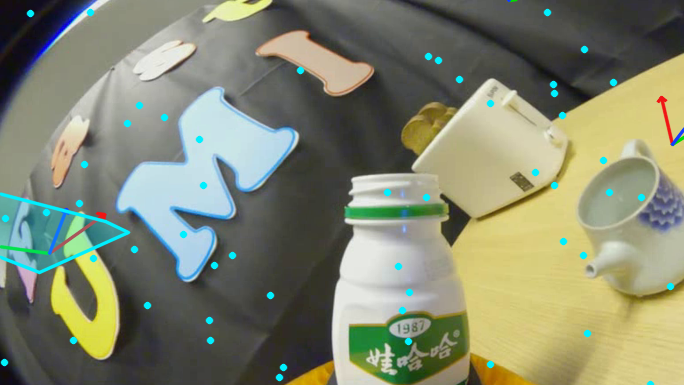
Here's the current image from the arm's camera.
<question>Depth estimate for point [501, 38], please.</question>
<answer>65.1 centimetres</answer>
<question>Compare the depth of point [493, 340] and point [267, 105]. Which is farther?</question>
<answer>point [267, 105]</answer>
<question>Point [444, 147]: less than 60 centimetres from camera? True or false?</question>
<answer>true</answer>
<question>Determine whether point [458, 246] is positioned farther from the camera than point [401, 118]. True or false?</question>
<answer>false</answer>
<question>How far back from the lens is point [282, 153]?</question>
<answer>54.4 centimetres</answer>
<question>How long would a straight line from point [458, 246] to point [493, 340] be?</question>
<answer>30.2 centimetres</answer>
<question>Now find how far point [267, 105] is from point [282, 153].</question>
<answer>14.2 centimetres</answer>
